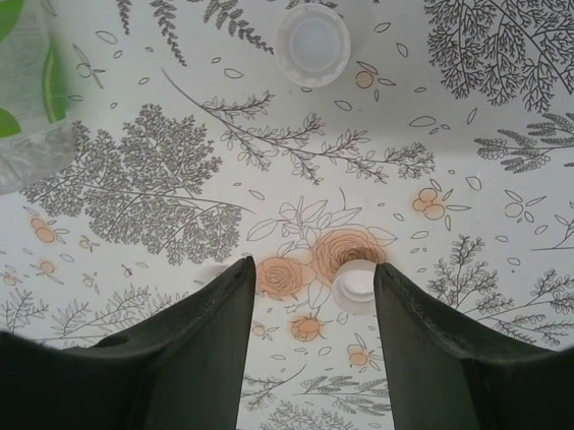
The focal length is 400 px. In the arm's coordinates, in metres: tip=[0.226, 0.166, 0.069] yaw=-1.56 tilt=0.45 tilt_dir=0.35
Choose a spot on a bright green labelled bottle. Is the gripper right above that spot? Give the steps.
Bright green labelled bottle: pixel (33, 137)
Going straight down, the gripper lands at: (334, 204)
Error right in the image ≈ -0.126 m
Error up in the image ≈ 0.038 m
Image right, in the arm's axes = (cos(yaw), sin(yaw)) = (cos(-1.56), sin(-1.56)) = (0.011, -1.000)
Image up, in the arm's axes = (-sin(yaw), cos(yaw)) = (1.000, 0.011)
Move = error right × image right + error up × image up = -0.126 × (0.011, -1.000) + 0.038 × (1.000, 0.011) = (0.037, 0.126) m
Target = tip + move = (0.226, 0.166) + (0.037, 0.126) = (0.263, 0.292) m
Length of the move = √(0.037² + 0.126²) = 0.131 m
Lined up (within 0.02 m)? 0.131 ≥ 0.02, so no
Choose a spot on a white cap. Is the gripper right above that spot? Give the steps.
White cap: pixel (312, 43)
Going straight down, the gripper lands at: (334, 204)
Error right in the image ≈ -0.010 m
Error up in the image ≈ 0.075 m
Image right, in the arm's axes = (cos(yaw), sin(yaw)) = (cos(-1.56), sin(-1.56)) = (0.011, -1.000)
Image up, in the arm's axes = (-sin(yaw), cos(yaw)) = (1.000, 0.011)
Move = error right × image right + error up × image up = -0.010 × (0.011, -1.000) + 0.075 × (1.000, 0.011) = (0.075, 0.011) m
Target = tip + move = (0.226, 0.166) + (0.075, 0.011) = (0.301, 0.177) m
Length of the move = √(0.075² + 0.011²) = 0.076 m
Lined up (within 0.02 m)? 0.076 ≥ 0.02, so no
